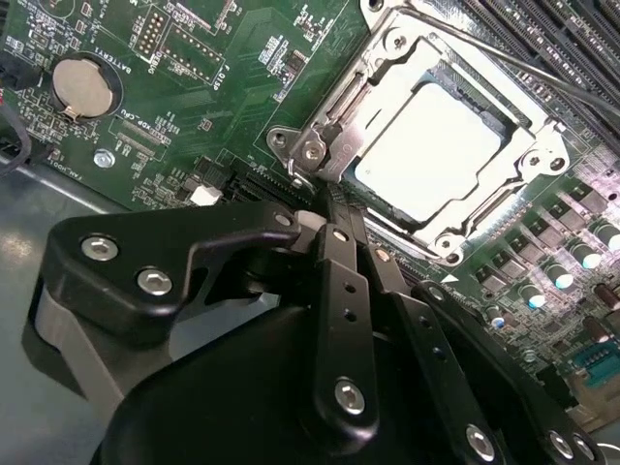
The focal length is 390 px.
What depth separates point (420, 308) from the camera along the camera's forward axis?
0.098m

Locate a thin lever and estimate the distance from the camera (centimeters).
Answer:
[542,73], 13.1 centimeters

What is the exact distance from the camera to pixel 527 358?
0.673 ft

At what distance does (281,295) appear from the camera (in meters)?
0.113

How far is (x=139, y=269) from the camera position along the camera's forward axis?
0.232 ft

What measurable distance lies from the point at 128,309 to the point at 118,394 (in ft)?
0.044

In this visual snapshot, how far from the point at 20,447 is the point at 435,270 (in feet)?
0.835

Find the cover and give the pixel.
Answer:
(334, 131)

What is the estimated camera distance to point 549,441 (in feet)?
0.250

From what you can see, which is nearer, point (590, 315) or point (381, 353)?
point (381, 353)

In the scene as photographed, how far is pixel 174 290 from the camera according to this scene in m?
0.071

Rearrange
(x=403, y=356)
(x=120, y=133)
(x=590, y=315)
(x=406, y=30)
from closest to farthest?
(x=403, y=356) < (x=406, y=30) < (x=120, y=133) < (x=590, y=315)

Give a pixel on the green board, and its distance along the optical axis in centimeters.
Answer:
[214, 58], 13.1 centimeters

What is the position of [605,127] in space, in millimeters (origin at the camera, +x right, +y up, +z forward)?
(110, 38, 141)

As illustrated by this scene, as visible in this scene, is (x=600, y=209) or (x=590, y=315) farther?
(x=590, y=315)

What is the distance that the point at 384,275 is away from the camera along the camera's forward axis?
112mm

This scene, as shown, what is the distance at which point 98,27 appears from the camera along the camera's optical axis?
126 mm

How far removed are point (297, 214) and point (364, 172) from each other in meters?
0.034

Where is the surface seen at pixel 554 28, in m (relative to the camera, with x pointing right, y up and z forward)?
(0.080, 0.066, 0.124)

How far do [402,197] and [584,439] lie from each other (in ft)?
0.301
